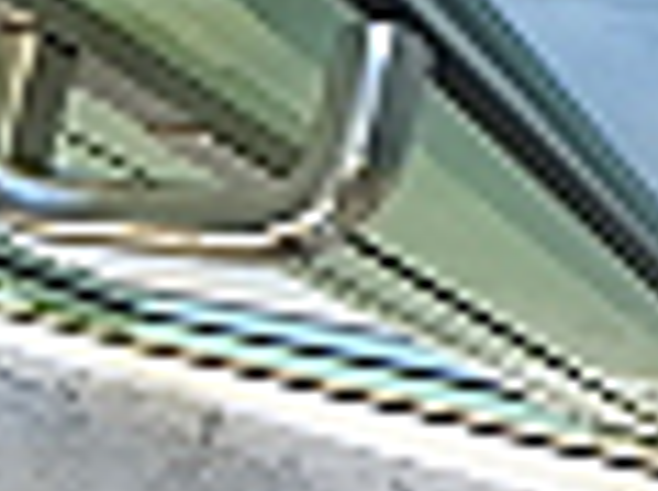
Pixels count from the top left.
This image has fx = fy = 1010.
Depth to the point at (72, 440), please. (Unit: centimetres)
162 centimetres
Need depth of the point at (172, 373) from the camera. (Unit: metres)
1.55 metres
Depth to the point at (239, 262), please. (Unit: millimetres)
232 millimetres
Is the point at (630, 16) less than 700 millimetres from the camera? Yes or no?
no
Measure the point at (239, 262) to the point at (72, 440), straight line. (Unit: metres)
1.48 metres
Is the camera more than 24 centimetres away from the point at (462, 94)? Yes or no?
yes
